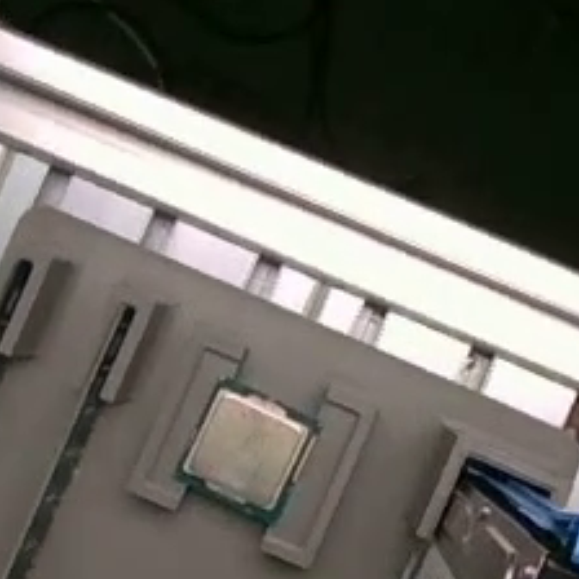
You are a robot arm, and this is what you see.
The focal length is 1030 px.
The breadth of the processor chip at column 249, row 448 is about 0.035 metres.
